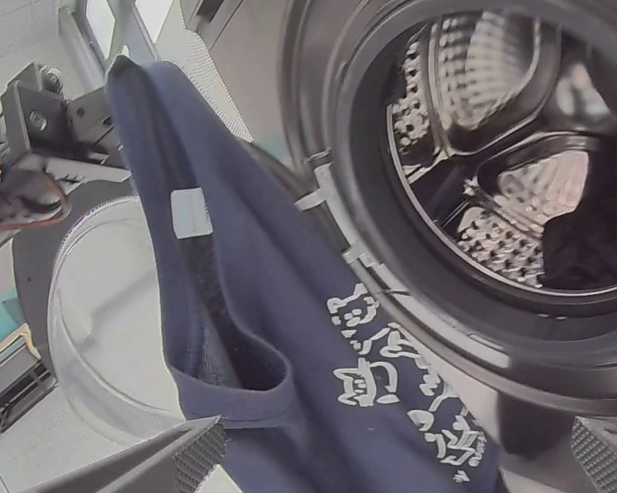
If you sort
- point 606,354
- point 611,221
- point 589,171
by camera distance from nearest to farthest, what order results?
1. point 606,354
2. point 611,221
3. point 589,171

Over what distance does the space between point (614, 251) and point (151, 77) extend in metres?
0.44

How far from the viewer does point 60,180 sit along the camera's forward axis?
0.23 meters

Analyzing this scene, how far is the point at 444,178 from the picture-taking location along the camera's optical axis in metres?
0.58

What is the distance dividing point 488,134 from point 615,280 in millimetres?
305

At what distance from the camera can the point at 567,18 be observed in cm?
14.0

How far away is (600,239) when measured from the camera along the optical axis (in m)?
0.33

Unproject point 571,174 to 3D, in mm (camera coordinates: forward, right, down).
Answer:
(423, 352, -99)

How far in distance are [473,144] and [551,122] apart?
0.492 feet

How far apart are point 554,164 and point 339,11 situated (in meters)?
0.38

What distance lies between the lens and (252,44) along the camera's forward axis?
355 mm

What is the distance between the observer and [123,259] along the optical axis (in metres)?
0.42

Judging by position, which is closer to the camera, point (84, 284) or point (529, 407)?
point (529, 407)

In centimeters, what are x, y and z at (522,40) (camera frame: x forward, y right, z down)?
(39.2, 26.7, -27.1)

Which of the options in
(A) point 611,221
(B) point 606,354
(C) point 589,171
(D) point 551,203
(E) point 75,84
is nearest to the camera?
(B) point 606,354

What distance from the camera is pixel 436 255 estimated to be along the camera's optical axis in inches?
15.83

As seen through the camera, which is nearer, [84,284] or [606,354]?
[606,354]

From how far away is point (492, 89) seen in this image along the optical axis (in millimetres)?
472

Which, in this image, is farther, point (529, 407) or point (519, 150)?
point (519, 150)

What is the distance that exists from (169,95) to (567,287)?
0.42m

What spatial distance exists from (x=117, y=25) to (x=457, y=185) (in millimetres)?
2762

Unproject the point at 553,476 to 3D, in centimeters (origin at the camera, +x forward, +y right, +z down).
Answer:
(39.0, 31.6, 32.2)

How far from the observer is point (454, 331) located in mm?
386
